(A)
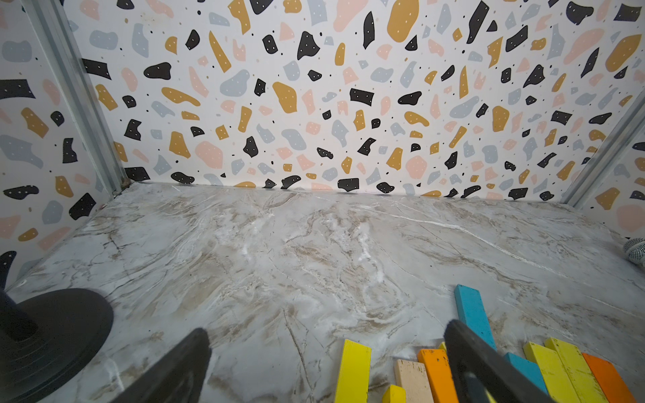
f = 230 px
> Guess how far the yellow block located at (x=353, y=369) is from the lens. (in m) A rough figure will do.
about 0.23 m
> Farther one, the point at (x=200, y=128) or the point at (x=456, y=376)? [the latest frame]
the point at (x=200, y=128)
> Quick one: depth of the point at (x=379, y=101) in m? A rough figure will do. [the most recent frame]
about 0.49 m
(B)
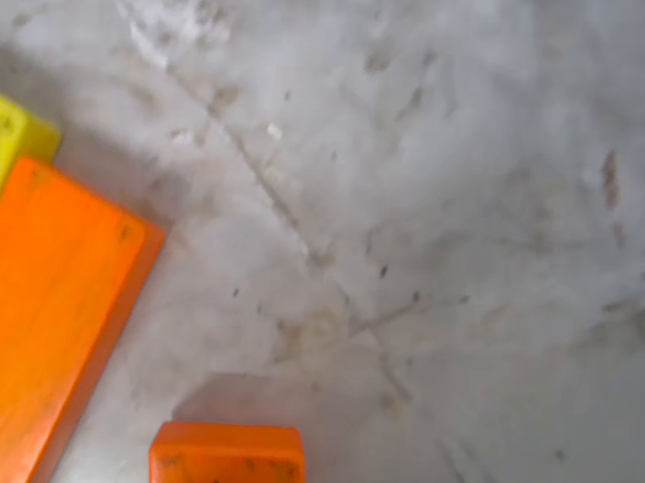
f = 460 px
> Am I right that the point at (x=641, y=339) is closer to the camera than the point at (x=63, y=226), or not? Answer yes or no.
no
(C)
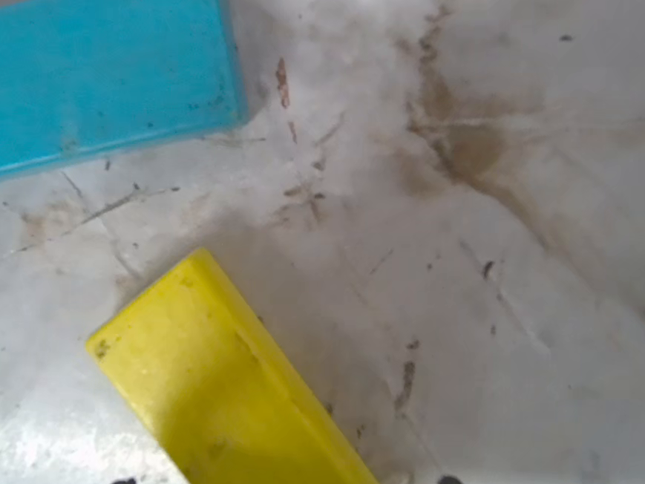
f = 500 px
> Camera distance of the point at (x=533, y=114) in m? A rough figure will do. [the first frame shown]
about 0.54 m
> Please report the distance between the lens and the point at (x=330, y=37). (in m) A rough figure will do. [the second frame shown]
about 0.10 m
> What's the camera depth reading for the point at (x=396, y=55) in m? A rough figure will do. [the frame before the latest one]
about 0.10 m
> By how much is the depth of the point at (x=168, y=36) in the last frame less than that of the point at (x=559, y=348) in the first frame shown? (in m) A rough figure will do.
0.18 m
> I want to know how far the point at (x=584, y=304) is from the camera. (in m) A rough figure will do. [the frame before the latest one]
about 0.10 m
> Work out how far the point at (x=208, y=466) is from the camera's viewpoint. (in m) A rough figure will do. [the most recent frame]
about 0.10 m
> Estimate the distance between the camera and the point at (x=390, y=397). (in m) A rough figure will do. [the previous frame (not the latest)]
about 0.09 m
